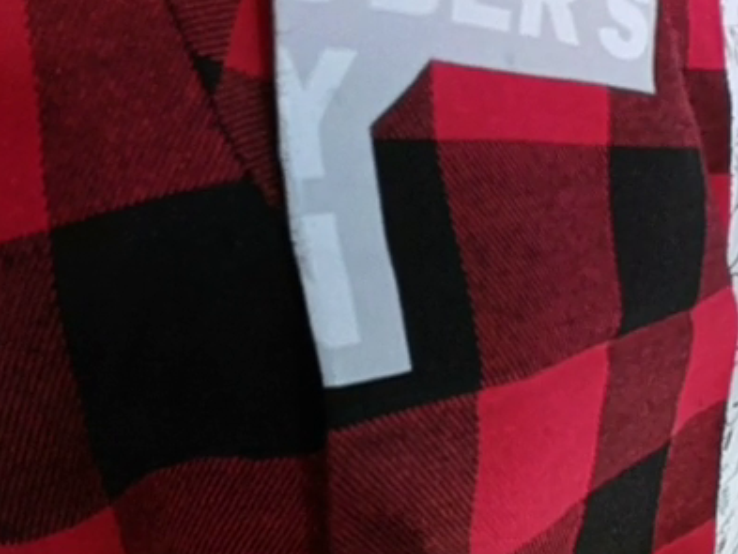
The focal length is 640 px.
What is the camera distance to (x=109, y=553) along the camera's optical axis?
0.08m

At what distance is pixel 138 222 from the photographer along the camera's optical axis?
77 millimetres

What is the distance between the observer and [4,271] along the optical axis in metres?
0.07

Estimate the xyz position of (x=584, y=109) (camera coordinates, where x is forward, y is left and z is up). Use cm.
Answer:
(10.3, -3.7, 2.9)

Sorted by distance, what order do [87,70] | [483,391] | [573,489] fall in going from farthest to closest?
[573,489] > [483,391] > [87,70]

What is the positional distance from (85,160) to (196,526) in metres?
0.05

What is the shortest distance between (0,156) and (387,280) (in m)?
0.05

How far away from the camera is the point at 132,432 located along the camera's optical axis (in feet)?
0.27

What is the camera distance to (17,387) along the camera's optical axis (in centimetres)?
7.0

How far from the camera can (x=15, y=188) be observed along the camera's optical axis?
0.07m

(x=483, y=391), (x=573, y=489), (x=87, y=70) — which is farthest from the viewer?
(x=573, y=489)

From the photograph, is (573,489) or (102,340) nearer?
(102,340)

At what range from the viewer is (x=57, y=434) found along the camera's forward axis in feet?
0.24

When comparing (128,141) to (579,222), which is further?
(579,222)

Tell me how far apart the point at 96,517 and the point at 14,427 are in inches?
0.69

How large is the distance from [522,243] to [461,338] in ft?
0.06

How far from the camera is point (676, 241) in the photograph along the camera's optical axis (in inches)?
4.86

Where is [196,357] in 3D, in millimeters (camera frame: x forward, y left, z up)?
(85, 24, -11)

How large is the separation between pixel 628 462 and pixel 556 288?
55mm

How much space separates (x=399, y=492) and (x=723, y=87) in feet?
0.60

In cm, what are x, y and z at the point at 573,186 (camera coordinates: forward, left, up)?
(10.4, -3.4, 1.5)

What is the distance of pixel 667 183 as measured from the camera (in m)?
0.12
